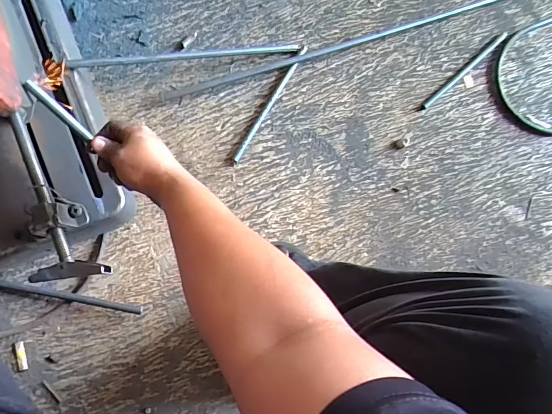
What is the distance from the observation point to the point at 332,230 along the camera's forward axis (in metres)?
0.674

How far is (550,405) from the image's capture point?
0.209 m

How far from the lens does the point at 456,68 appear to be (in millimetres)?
759

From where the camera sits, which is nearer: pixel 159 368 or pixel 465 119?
pixel 159 368

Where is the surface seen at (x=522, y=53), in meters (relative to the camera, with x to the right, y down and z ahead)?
(0.501, -0.313, 0.798)

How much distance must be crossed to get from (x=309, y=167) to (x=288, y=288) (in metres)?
0.424

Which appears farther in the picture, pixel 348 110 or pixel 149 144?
pixel 348 110

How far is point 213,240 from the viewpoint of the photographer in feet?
1.075

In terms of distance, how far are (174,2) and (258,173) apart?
13.49 inches

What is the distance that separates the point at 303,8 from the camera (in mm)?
722

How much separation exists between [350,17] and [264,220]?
1.394 ft

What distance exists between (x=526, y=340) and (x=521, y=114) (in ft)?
2.230

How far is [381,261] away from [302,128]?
27.4cm

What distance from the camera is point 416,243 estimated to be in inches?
27.31

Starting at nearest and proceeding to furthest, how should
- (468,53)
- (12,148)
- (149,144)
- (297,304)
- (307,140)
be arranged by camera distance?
(297,304), (149,144), (12,148), (307,140), (468,53)

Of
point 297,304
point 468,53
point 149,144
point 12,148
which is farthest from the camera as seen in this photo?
point 468,53

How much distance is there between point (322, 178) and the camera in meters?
0.686

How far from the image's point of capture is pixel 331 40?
721 millimetres

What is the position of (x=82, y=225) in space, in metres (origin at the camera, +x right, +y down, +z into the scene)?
(-0.273, 0.027, 0.533)

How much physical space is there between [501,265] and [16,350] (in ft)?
2.704

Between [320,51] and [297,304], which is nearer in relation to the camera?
[297,304]

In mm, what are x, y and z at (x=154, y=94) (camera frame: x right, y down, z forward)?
(-207, -191, 650)

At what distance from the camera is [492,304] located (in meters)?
0.251
